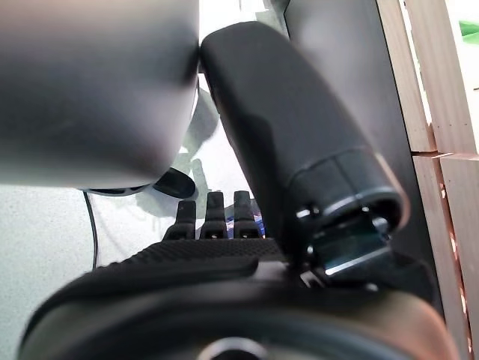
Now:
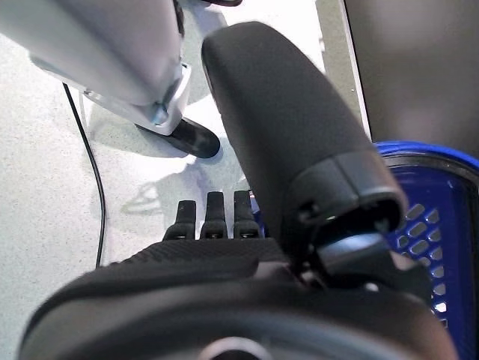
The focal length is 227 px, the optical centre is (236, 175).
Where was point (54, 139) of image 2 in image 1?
[55, 194]
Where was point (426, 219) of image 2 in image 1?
hidden
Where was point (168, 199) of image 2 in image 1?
[152, 238]
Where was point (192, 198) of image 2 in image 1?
hidden
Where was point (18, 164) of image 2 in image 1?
[24, 216]
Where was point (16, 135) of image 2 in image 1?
[22, 192]
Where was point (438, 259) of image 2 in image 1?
hidden
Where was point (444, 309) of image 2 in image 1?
hidden
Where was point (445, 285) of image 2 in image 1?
hidden
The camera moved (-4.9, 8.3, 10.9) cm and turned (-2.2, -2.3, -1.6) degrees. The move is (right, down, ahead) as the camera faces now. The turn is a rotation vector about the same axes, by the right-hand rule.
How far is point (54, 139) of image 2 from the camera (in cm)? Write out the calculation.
In image 1: (55, 194)
Lens distortion: small
Corrected for the turn = (55, 194) rotated by (2.2, 2.3, 1.6) degrees = (69, 180)
Parallax in y = 180 - 139 = 41 px
Pixels from centre = 180 - 175 = 5 px
Depth = (focal length × move down - pixels from centre × move ahead) / parallax = (227 × 8.3 - 5 × 10.9) / 41 = (1884.1 - 54.5) / 41 = 1829.6 / 41 = 44.6 cm
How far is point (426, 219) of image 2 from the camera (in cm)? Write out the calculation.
In image 1: hidden, so can't triangulate
Depth by eye ≈ 31.1 cm
